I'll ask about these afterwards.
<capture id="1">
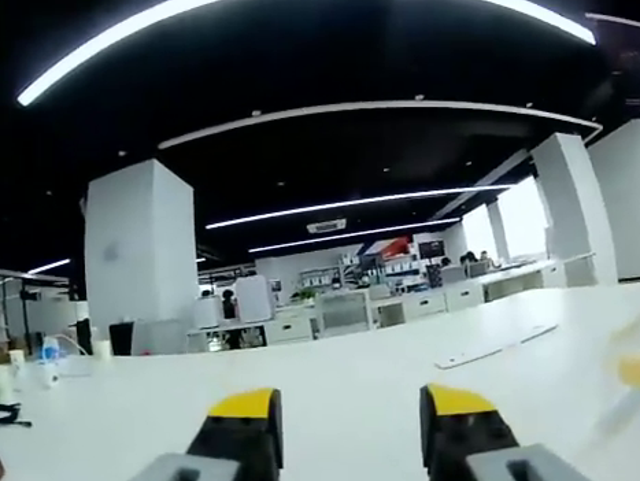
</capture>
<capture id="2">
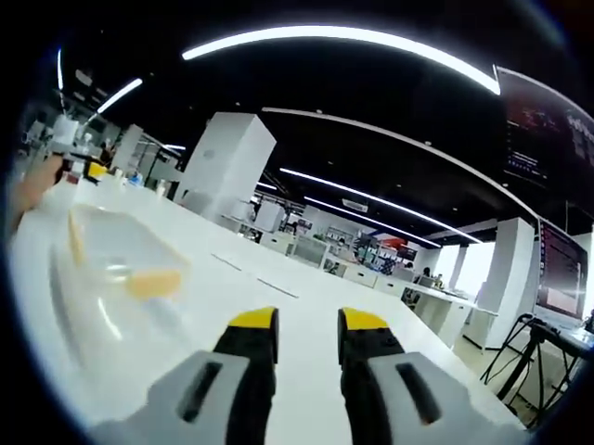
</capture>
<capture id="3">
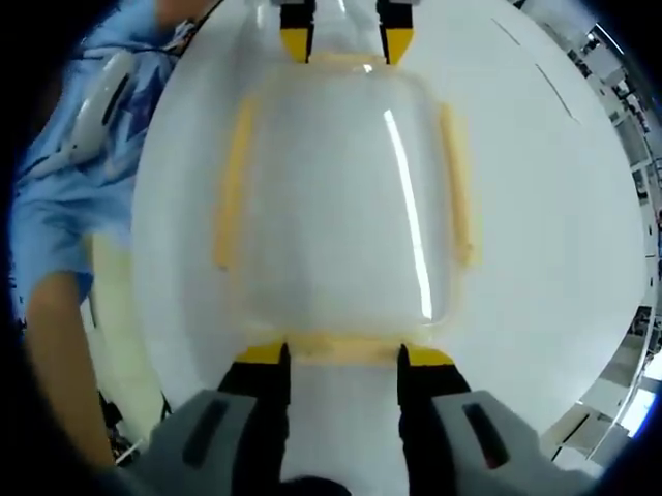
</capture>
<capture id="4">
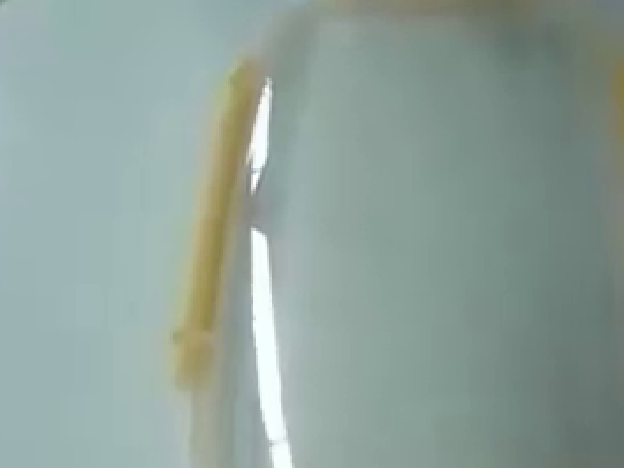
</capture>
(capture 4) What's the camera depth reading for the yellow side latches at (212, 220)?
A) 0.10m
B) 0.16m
B) 0.16m
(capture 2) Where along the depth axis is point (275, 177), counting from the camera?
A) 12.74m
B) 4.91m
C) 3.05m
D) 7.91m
B) 4.91m
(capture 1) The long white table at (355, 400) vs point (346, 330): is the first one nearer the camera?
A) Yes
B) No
A) Yes
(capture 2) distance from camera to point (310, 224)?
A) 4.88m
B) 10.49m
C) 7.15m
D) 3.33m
A) 4.88m
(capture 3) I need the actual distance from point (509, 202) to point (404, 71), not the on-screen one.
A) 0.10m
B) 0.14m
B) 0.14m
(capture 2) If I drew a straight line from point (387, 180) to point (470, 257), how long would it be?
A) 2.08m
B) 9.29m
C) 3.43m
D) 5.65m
C) 3.43m
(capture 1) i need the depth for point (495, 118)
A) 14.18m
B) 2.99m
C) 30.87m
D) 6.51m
B) 2.99m
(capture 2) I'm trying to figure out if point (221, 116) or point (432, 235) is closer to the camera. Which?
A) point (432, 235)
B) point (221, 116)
B) point (221, 116)
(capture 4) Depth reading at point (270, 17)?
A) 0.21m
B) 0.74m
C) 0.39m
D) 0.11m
A) 0.21m
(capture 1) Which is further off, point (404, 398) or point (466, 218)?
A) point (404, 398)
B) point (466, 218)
B) point (466, 218)
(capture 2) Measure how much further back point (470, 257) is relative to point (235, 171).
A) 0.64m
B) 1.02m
B) 1.02m
